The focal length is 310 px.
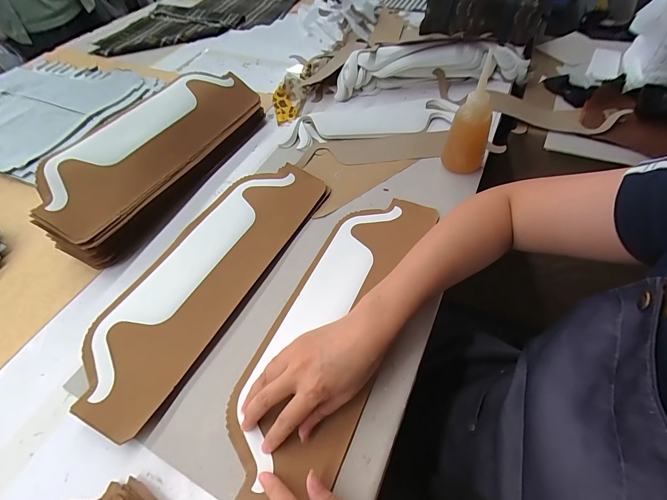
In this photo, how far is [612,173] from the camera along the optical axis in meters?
0.291

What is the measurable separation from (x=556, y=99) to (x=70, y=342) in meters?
0.969

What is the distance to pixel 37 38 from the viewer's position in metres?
1.020

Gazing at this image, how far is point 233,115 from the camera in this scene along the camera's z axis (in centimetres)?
60.3

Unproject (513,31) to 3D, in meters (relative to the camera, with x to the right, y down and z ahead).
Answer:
(0.444, -0.539, 0.765)

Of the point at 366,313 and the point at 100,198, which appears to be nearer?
the point at 366,313

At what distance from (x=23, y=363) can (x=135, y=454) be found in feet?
0.656

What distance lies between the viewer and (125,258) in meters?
0.463

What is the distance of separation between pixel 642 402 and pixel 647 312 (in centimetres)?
6.8

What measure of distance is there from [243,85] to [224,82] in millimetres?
35

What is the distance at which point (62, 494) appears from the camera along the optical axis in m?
0.302

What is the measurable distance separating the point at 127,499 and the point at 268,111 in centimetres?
64.0

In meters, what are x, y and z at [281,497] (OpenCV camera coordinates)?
(-0.045, 0.214, 0.268)

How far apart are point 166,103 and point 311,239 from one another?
357 mm

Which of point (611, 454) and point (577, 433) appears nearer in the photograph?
point (611, 454)

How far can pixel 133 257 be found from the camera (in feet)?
1.522

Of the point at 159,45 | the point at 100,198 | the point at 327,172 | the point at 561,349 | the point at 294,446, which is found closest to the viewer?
the point at 561,349

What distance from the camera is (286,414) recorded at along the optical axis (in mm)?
290

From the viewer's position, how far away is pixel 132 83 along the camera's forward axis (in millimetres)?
714

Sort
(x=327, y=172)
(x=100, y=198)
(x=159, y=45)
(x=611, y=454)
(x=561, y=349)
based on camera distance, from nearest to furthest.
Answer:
(x=611, y=454) → (x=561, y=349) → (x=100, y=198) → (x=327, y=172) → (x=159, y=45)

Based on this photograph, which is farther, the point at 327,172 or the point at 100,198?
the point at 327,172

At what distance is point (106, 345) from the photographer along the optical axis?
36.4cm

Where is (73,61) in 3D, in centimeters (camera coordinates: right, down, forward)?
(-70.9, -51.3, 84.5)
